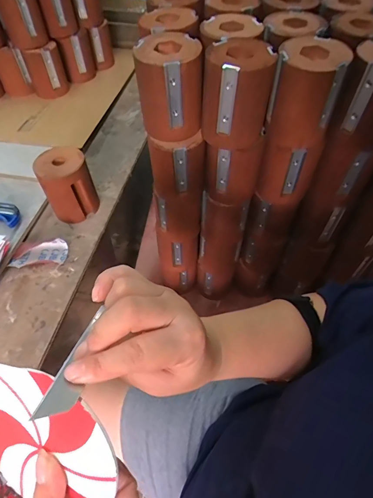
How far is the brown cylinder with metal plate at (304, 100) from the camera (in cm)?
40.7
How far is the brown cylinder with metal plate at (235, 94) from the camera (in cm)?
40.5
